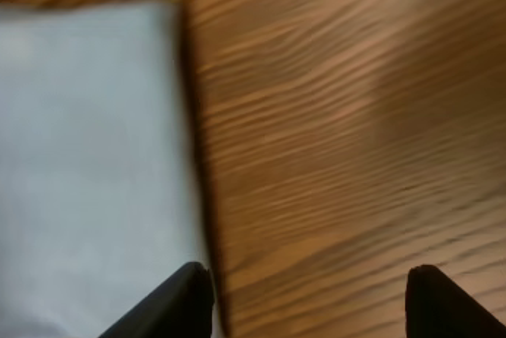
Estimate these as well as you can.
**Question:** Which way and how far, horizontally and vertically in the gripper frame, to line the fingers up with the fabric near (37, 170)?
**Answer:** left 0.137 m; down 0.053 m

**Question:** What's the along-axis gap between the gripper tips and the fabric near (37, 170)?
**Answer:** 0.132 m

